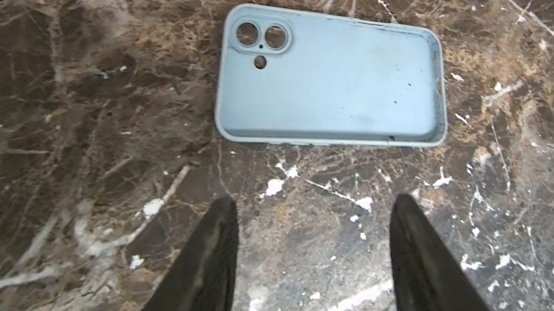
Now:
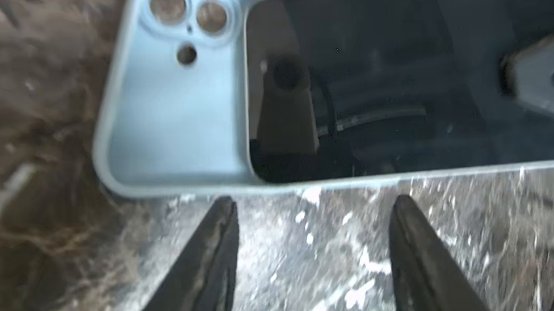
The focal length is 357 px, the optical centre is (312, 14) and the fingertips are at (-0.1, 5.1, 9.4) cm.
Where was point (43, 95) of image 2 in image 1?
[192, 129]
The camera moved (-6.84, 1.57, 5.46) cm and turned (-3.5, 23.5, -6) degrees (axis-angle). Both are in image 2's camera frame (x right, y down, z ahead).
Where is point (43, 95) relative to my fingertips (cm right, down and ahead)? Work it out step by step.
Same point in image 1: (192, 129)
Lens distortion: small
Without the rotation = (192, 129) rotated by (3.5, -23.5, 6) degrees = (-20, 108)
Shift in x = -20 − 43 = -63 px
Pixels from centre = -20 − 312 = -332 px
Depth = (focal length × move right − pixels from centre × move ahead) / shift = (357 × (-6.84) − (-332) × 5.46) / (-63) = (-2441.88 − (-1812.72)) / (-63) = -629.16 / (-63) = 10.0 cm
Right of the camera ≈ -7.5 cm
Down from the camera ≈ 2.1 cm
Offset = (right, down, depth) − fingertips = (-7.5, 2.1, 10.0) − (-0.1, 5.1, 9.4) = (-7.4, -3.0, 0.6) cm
If I closed now, would that point be between the fingertips? no
